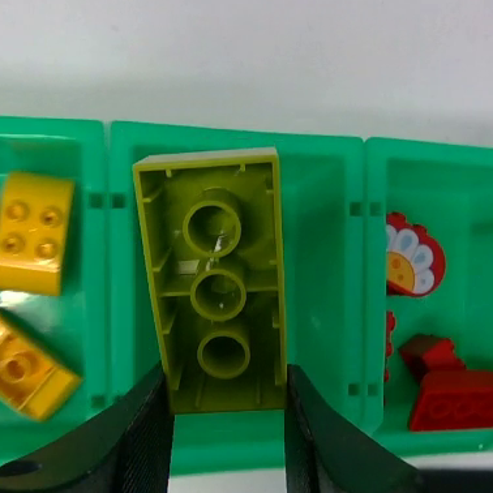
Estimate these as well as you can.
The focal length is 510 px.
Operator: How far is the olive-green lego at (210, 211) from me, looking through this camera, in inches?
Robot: 4.8
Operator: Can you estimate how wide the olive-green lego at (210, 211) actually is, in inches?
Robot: 1.3
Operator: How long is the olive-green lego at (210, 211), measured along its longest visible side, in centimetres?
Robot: 6.5
